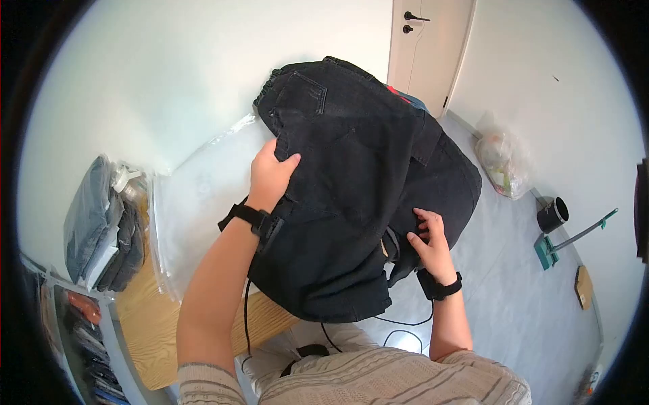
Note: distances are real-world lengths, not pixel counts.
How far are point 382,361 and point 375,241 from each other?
0.694ft

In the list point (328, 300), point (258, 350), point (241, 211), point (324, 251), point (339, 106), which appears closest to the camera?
point (241, 211)

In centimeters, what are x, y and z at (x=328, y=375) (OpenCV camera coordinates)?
(-0.9, 23.7, 22.8)

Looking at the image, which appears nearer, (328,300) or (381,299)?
(328,300)

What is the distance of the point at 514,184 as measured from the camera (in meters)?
1.150

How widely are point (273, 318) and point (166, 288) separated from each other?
31.9 cm

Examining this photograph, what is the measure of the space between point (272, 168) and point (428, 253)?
29.7cm

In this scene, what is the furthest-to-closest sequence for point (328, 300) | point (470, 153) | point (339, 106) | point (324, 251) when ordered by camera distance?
point (470, 153)
point (339, 106)
point (324, 251)
point (328, 300)

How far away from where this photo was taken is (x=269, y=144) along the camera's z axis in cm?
31.5

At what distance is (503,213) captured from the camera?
48.07 inches

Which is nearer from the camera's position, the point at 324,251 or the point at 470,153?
the point at 324,251

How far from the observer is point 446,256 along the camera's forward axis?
33.3 cm

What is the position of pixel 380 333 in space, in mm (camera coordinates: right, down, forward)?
(256, 698, 1009)

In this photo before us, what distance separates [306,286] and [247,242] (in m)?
0.148

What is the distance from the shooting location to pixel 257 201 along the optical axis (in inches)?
10.93

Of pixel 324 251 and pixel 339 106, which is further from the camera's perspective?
pixel 339 106

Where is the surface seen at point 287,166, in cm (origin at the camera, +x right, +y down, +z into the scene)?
(-7.6, -7.1, 32.1)

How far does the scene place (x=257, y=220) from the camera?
0.272m

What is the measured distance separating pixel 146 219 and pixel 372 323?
114.0 cm

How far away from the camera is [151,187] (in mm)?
460

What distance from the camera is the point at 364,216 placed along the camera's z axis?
1.251ft

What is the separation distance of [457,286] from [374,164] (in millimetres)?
290

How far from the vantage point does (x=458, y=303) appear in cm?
31.2
